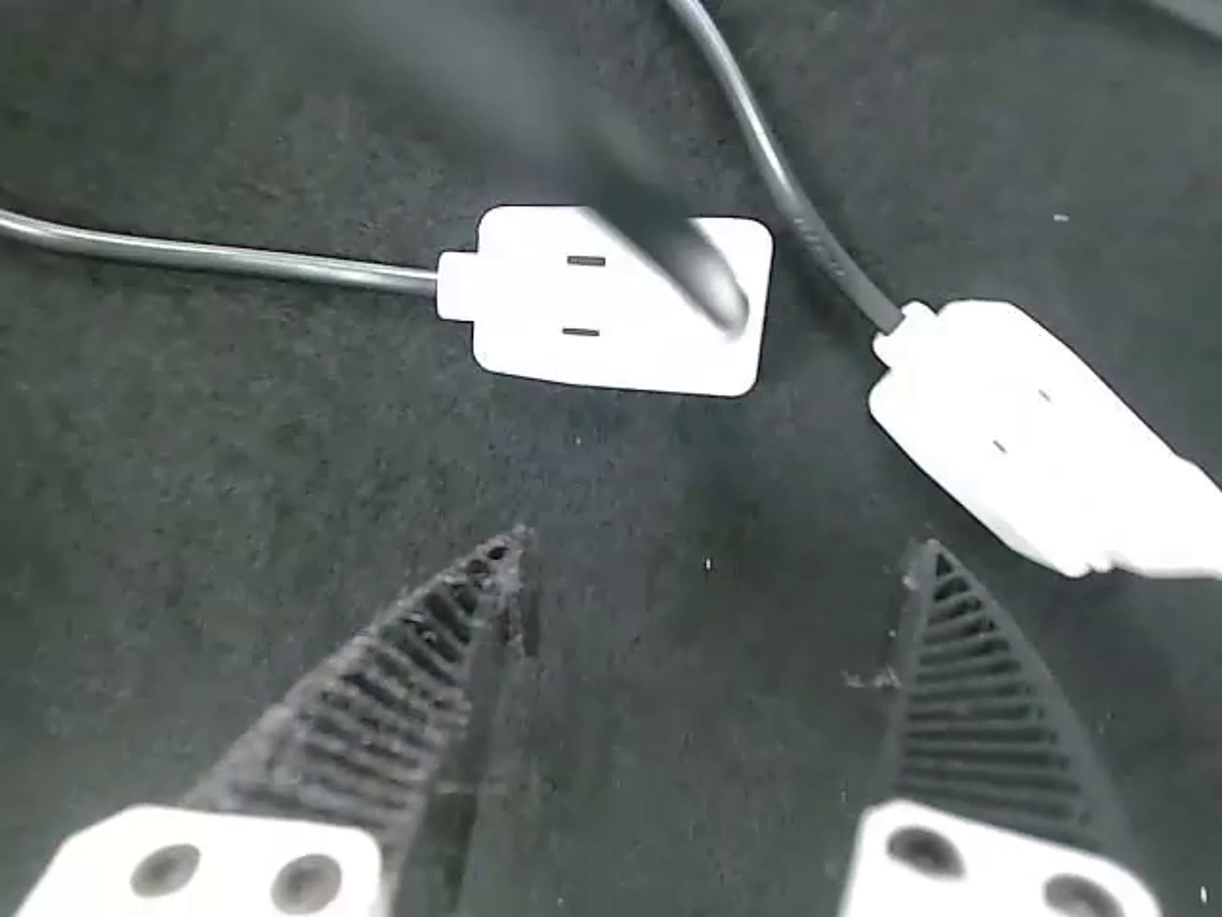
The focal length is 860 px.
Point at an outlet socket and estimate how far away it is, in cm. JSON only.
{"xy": [611, 304], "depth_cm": 15.2}
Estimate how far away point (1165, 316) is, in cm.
16.7
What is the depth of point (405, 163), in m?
0.158
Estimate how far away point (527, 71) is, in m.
0.156
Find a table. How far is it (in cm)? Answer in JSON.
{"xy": [193, 480], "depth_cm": 16.6}
